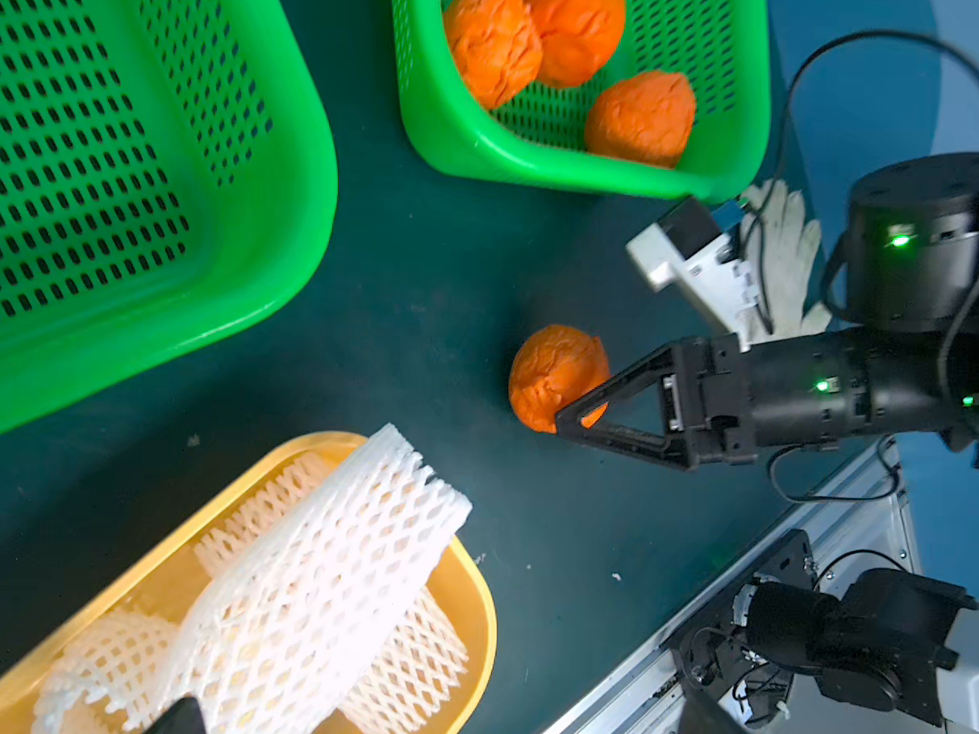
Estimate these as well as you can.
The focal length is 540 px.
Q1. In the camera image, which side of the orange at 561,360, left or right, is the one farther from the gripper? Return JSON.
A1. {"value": "right"}

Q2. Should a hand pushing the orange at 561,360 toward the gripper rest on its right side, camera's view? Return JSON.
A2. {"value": "yes"}

